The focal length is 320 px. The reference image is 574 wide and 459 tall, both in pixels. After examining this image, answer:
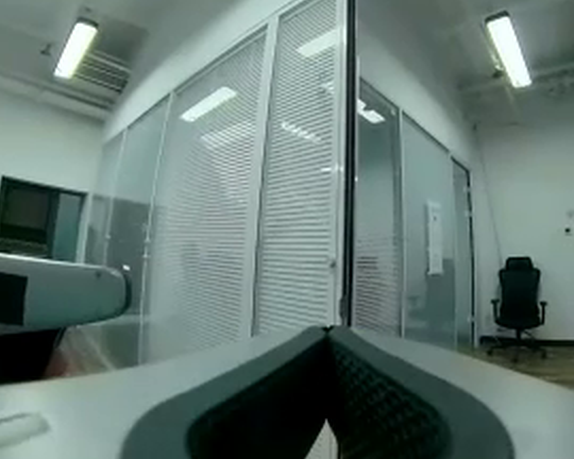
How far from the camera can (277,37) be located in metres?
1.222

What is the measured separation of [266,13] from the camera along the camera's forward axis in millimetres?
1292

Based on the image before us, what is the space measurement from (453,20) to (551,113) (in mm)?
1684

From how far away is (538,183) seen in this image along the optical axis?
288.6 cm

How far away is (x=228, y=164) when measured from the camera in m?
1.397

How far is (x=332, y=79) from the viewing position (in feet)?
3.200

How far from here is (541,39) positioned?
2115 millimetres

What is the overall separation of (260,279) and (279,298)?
114mm

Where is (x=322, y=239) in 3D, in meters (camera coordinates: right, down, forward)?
(0.104, 0.030, 0.963)

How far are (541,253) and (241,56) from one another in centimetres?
351.6

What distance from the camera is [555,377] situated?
2.012 m

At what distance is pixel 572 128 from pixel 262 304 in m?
3.707

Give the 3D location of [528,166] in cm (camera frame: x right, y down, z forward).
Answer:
(271.4, -64.4, 296.8)

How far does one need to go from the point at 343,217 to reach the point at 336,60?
1.741ft

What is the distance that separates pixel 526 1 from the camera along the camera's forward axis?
5.871 feet

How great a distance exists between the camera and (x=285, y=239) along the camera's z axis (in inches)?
42.54

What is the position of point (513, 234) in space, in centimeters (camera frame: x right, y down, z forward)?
(253.9, 13.0, 311.5)
